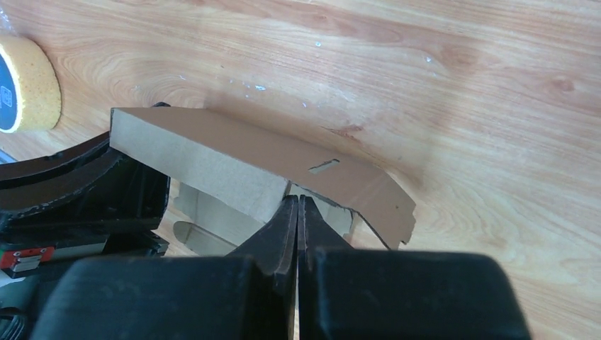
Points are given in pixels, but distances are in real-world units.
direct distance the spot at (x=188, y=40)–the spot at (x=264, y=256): 22.4 centimeters.
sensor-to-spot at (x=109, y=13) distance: 28.0 centimeters.
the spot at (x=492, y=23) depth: 15.4 centimeters.
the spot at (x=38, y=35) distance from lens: 33.9 centimeters.
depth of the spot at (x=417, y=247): 20.0 centimeters.
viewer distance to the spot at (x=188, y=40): 24.5 centimeters.
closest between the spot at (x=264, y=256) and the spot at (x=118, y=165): The spot at (x=264, y=256).
